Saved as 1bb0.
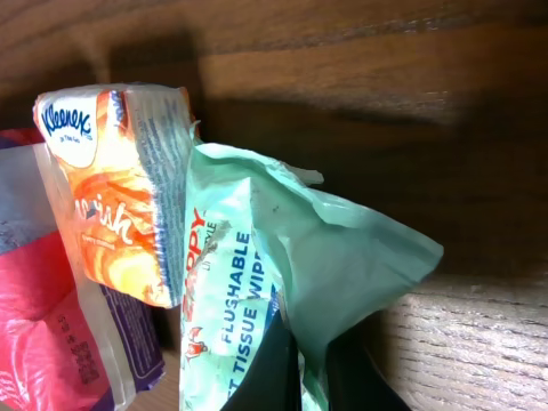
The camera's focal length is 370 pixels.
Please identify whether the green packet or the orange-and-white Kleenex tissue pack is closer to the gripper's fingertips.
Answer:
green packet
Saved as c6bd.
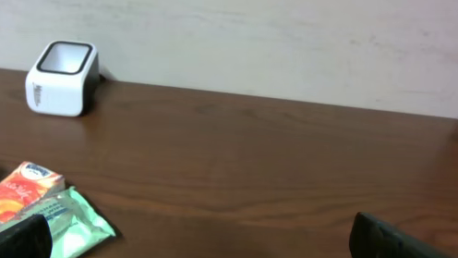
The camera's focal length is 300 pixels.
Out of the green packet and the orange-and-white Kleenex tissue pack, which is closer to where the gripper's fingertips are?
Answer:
green packet
